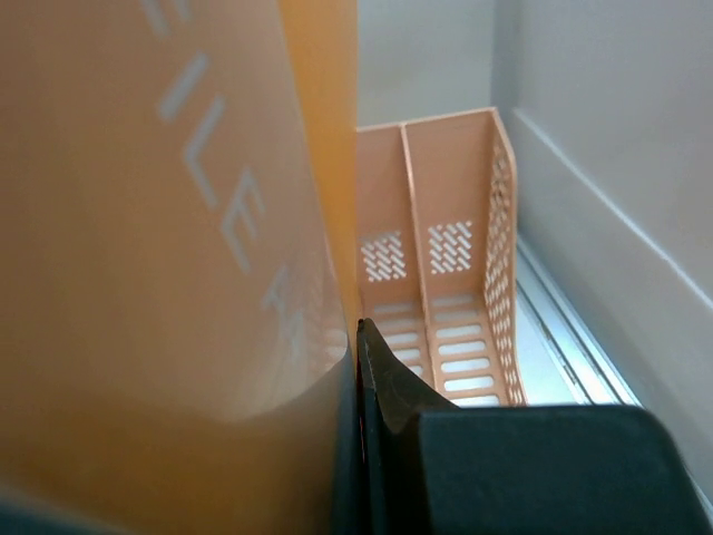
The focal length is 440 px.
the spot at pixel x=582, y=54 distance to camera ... 420mm
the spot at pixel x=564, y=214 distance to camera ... 543mm
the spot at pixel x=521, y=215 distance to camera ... 664mm
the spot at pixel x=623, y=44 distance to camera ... 365mm
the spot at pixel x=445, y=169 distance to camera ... 429mm
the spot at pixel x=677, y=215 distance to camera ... 362mm
